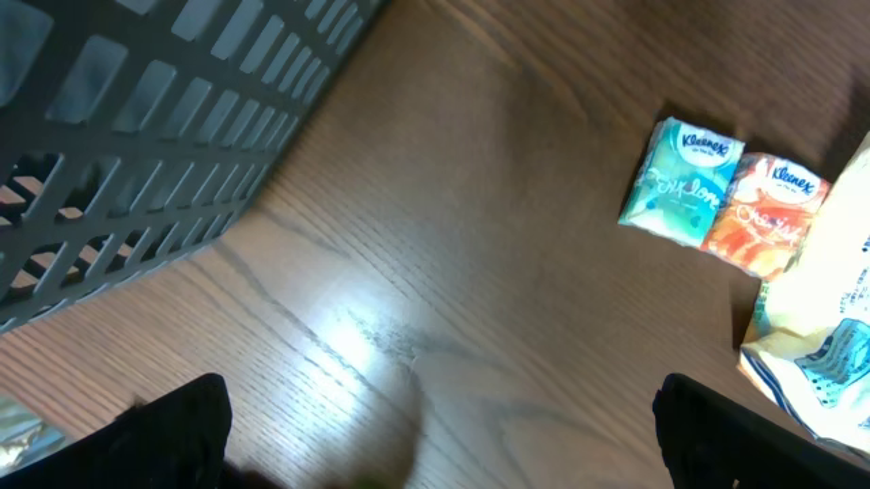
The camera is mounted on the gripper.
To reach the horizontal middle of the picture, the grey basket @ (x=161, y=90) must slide right.
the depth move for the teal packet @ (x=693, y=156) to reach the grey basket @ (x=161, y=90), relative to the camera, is closer
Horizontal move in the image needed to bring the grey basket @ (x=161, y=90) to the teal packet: right.
